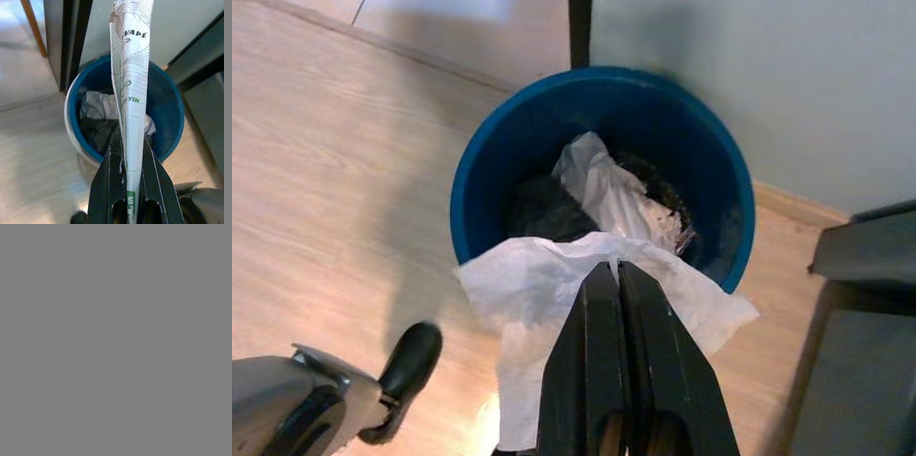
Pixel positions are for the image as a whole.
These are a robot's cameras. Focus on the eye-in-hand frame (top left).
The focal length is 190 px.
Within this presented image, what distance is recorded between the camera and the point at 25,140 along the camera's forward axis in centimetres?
63.8

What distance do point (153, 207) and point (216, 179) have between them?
888 millimetres

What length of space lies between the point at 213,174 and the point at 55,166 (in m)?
0.648

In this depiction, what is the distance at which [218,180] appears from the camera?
2.619 feet

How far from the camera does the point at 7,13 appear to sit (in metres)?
0.775

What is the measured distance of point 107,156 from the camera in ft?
0.258

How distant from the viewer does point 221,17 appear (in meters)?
0.562

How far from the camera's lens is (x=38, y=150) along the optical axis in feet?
2.100

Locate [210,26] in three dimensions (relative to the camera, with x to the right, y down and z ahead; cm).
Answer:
(31.2, -27.1, 59.9)

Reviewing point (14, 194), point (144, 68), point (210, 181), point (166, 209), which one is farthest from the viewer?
point (210, 181)

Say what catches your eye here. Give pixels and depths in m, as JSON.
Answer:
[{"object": "rolled printed paper wrapper", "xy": [130, 98], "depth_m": 0.075}]

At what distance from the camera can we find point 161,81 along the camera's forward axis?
56.2cm

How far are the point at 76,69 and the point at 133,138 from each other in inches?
20.22

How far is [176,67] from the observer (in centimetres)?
80.3

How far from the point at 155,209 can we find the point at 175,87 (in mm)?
518

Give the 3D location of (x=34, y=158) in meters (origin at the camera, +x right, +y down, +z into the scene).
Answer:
(-0.257, 0.153, 0.630)

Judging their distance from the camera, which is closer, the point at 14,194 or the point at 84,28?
the point at 84,28

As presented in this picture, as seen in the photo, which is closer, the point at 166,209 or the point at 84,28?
the point at 166,209
